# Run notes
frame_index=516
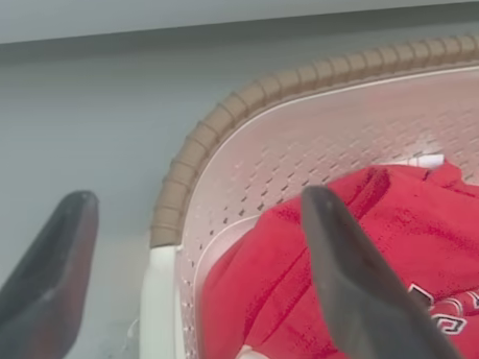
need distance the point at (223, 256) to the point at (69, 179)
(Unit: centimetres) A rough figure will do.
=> 10 cm
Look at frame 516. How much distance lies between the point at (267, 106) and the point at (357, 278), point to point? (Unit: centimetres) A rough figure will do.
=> 10 cm
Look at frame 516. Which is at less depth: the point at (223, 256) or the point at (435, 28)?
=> the point at (223, 256)
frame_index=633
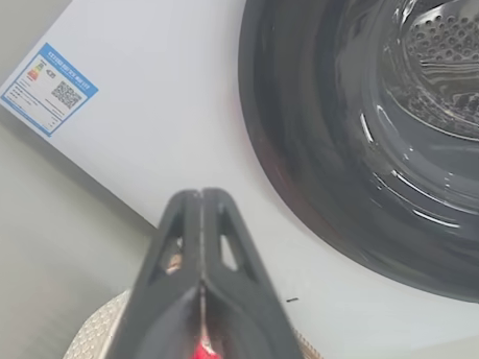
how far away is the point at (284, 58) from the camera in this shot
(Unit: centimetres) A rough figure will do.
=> 40 cm
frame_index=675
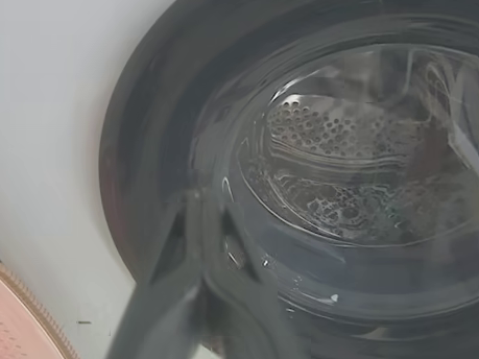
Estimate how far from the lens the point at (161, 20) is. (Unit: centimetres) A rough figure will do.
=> 36 cm
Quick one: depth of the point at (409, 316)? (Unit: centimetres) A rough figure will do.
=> 48 cm
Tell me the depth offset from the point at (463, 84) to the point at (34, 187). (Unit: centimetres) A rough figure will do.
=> 12 cm
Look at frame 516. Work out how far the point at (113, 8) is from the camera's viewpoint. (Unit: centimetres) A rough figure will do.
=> 28 cm
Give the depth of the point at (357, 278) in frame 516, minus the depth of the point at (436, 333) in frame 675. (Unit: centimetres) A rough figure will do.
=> -40 cm
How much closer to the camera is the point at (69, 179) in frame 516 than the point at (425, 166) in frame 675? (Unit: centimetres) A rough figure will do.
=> 17 cm
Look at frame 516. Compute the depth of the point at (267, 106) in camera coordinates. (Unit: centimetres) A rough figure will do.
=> 17 cm
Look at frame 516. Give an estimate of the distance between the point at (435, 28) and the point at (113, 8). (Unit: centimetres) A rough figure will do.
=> 22 cm
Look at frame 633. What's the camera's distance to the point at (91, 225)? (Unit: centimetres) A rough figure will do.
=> 59 cm
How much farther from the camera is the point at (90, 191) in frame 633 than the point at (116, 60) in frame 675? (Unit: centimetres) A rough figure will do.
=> 20 cm
